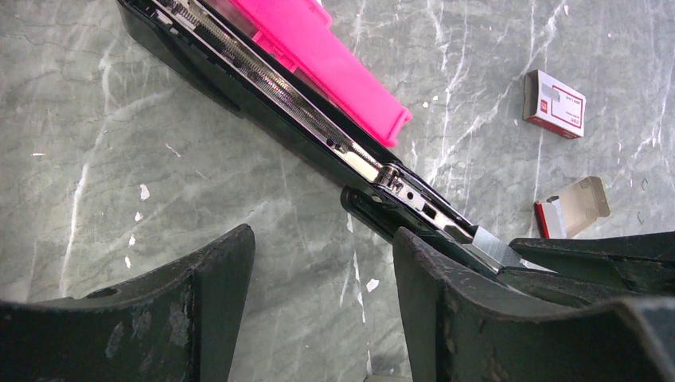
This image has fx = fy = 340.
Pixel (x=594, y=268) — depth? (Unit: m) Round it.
0.17 m
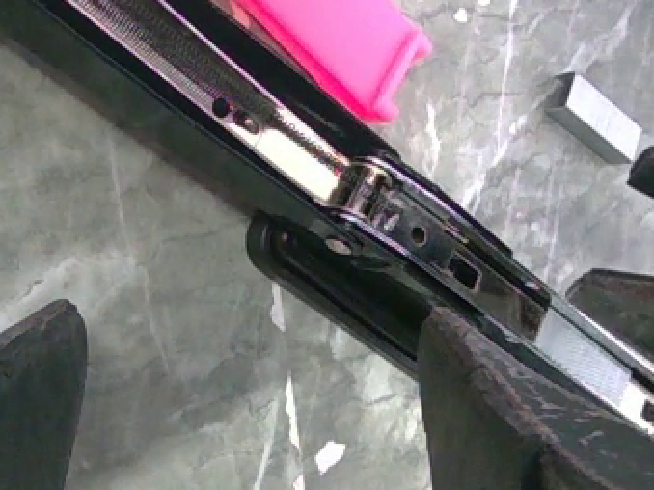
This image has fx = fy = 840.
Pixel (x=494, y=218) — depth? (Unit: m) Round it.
0.23 m
